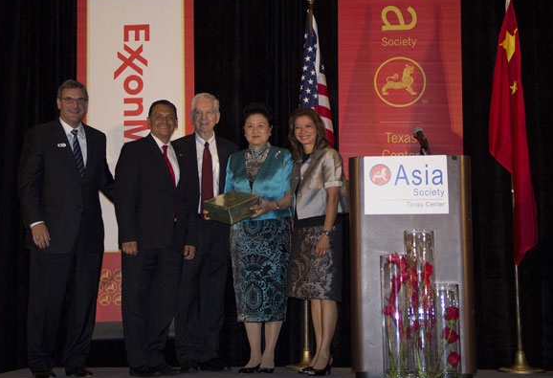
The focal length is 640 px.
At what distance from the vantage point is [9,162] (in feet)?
15.9

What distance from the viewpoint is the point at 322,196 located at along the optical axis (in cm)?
402

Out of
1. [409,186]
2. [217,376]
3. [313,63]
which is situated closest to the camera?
[409,186]

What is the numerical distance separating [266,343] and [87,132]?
181cm

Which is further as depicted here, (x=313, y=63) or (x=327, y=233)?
(x=313, y=63)

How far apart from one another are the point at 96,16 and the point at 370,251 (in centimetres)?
322

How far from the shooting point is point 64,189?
160 inches

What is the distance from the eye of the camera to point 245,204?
12.7ft

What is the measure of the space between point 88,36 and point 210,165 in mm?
1725

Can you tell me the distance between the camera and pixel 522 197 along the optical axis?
4485 mm

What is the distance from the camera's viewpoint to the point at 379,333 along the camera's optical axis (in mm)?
3241

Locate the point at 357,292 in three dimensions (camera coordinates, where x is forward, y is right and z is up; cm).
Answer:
(332, 42, -53)

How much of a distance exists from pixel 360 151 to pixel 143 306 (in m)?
1.99

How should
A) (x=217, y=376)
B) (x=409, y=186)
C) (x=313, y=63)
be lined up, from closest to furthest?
(x=409, y=186)
(x=217, y=376)
(x=313, y=63)

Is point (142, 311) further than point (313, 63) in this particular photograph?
No

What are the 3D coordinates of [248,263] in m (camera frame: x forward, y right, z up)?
(4.16, -0.18, -0.48)

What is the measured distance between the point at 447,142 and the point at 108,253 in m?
2.74

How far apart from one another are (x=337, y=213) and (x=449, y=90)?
155 centimetres

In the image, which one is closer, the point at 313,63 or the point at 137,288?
the point at 137,288

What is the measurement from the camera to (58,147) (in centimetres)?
412

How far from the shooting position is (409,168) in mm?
3273

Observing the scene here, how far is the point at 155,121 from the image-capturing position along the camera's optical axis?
13.7 ft

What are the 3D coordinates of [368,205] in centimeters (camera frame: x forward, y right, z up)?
(332, 48, -8)
